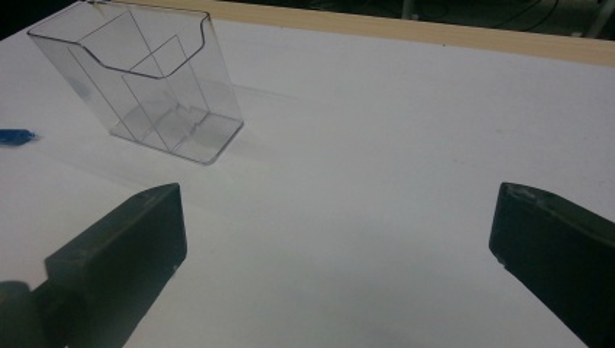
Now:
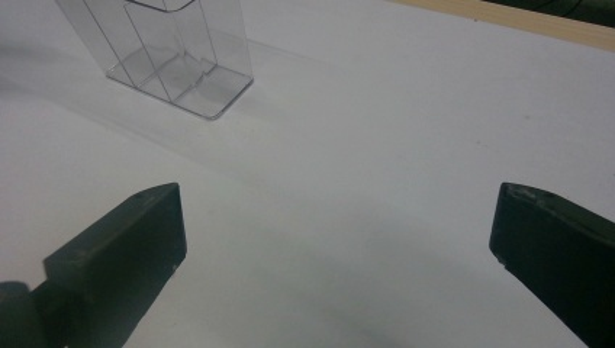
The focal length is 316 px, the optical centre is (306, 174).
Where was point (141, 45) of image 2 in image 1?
[137, 103]
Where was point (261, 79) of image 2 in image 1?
[251, 121]
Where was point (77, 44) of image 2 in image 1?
[81, 107]
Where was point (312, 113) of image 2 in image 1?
[300, 147]
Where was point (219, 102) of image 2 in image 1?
[214, 146]
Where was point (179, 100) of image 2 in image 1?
[176, 149]
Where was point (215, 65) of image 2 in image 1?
[207, 113]
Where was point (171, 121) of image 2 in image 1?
[171, 168]
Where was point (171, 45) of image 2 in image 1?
[165, 102]
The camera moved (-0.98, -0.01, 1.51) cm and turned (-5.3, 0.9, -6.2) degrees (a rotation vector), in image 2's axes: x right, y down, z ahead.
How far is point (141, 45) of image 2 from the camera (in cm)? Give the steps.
Match in image 1: (137, 103)
Lens distortion: small
Corrected for the turn = (137, 103) rotated by (5.3, -0.9, 6.2) degrees = (136, 52)
Shift in y = 52 - 45 = 7 px, too small to triangulate
Depth by eye ≈ 20.9 cm
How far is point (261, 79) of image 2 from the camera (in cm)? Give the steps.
Match in image 1: (251, 121)
Lens distortion: small
Corrected for the turn = (251, 121) rotated by (5.3, -0.9, 6.2) degrees = (252, 84)
Shift in x = 252 - 261 = -9 px, too small to triangulate
Depth by eye ≈ 27.2 cm
